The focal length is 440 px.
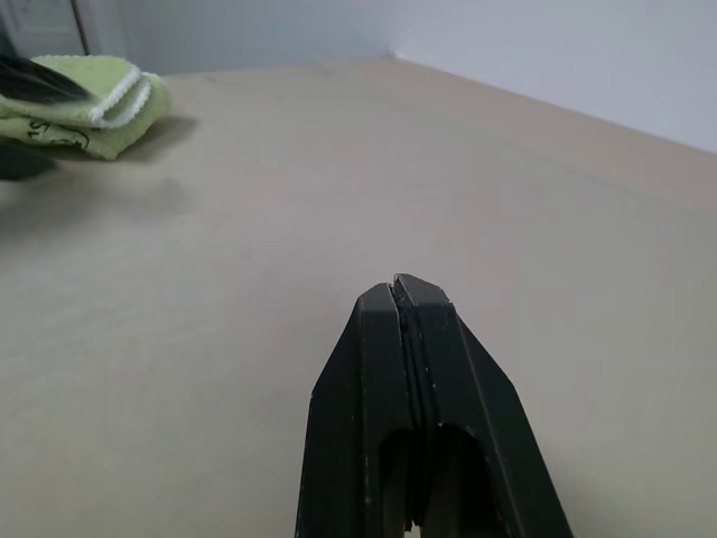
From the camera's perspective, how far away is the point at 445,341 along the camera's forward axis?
0.227 ft

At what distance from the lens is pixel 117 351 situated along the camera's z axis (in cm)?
20.4

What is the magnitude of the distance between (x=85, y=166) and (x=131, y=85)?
80mm

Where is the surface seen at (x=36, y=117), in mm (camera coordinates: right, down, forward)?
(-243, -116, 335)

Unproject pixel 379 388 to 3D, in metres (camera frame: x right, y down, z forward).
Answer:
(0.004, 0.017, 0.063)

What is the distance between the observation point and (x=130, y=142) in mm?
379

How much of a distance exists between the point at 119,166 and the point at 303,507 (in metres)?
0.38

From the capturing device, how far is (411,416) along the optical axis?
0.197 ft

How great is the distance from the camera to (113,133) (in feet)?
1.18

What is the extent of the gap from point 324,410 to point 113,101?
375 mm

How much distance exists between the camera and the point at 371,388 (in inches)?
2.48

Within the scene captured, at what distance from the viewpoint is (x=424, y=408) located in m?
0.06

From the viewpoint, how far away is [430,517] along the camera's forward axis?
6.5 centimetres

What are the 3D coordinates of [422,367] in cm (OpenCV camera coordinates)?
(1.0, 1.5, 6.6)

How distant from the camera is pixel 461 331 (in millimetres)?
72
